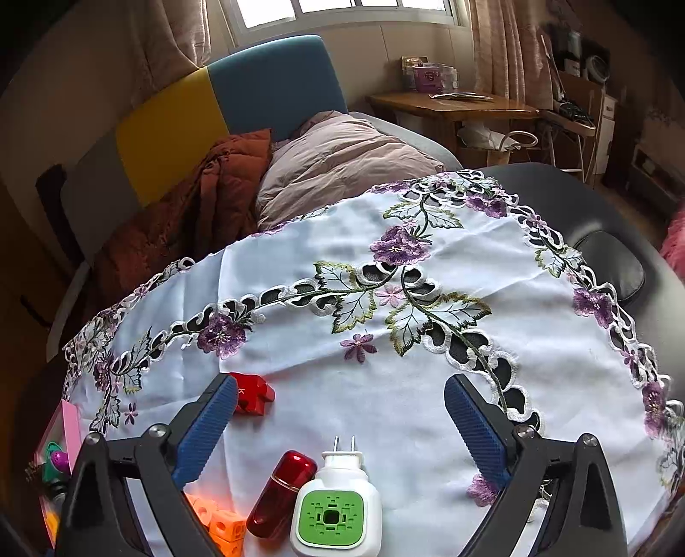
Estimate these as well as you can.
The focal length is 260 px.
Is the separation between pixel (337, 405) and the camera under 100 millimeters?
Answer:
no
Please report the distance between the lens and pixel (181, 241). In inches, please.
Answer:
roughly 19.6 inches
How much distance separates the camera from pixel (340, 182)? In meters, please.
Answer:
roughly 0.420 meters
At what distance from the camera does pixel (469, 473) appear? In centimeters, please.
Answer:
roughly 13.3 centimeters
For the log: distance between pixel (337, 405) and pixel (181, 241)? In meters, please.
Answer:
roughly 0.512 meters
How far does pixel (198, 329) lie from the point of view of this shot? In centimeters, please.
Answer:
roughly 26.2 centimeters
